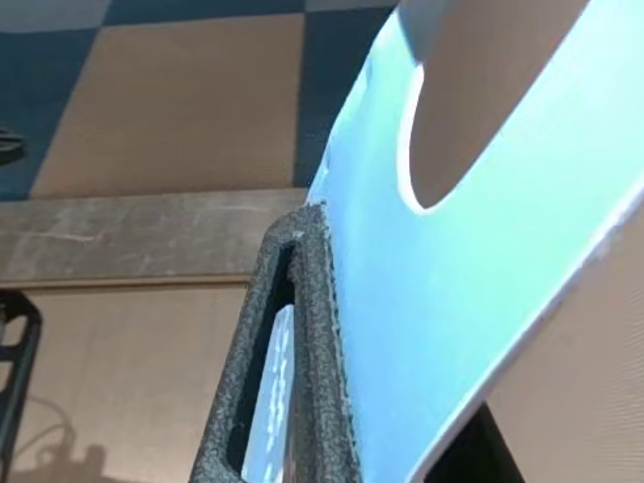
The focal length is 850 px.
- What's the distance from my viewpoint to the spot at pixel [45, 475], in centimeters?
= 120.6
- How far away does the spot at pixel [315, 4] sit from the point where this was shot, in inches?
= 85.7
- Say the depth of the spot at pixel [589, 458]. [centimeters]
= 31.1
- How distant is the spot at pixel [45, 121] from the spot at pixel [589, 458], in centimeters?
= 177.2
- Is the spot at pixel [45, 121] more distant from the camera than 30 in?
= Yep
